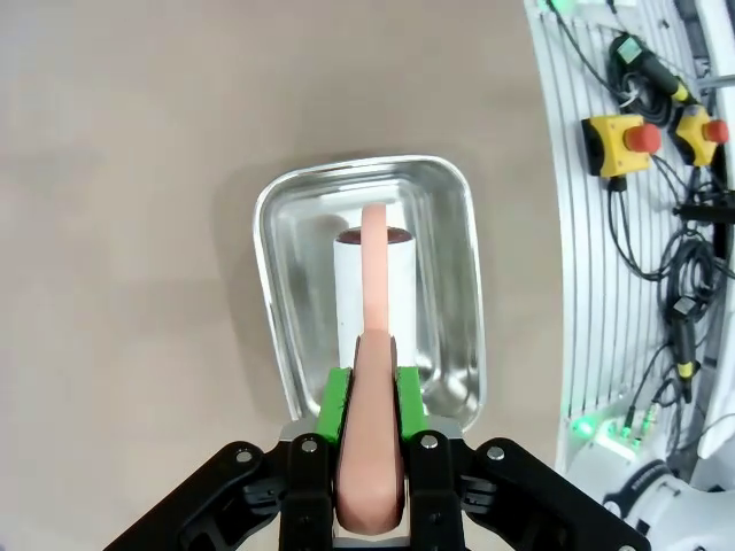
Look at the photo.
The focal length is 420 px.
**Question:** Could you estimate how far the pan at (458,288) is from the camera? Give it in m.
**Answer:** roughly 0.270 meters

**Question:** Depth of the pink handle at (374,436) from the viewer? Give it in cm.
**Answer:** roughly 11.3 centimeters

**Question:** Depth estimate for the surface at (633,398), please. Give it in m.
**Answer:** roughly 0.576 meters

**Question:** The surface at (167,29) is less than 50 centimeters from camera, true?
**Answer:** yes

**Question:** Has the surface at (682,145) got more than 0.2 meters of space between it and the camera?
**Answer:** yes

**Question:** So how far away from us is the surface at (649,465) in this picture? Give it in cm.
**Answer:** roughly 47.3 centimeters

